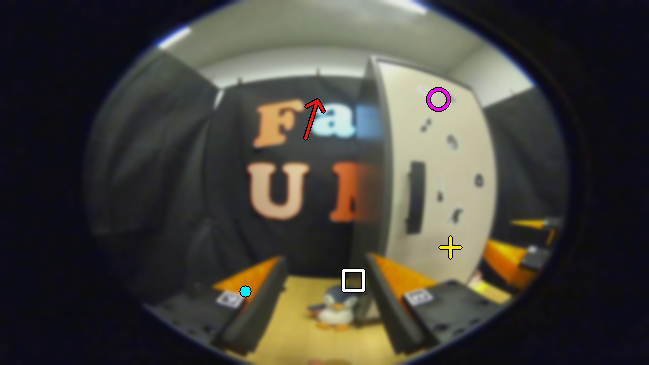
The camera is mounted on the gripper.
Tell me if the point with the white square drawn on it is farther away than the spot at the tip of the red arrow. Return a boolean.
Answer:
false
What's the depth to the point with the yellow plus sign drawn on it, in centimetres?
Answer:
27.8 centimetres
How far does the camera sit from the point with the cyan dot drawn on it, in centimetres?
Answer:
7.5 centimetres
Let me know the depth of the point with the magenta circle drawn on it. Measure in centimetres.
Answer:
28.9 centimetres
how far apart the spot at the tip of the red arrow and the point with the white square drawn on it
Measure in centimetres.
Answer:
99.5 centimetres
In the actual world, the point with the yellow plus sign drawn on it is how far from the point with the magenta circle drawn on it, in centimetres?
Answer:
43.1 centimetres
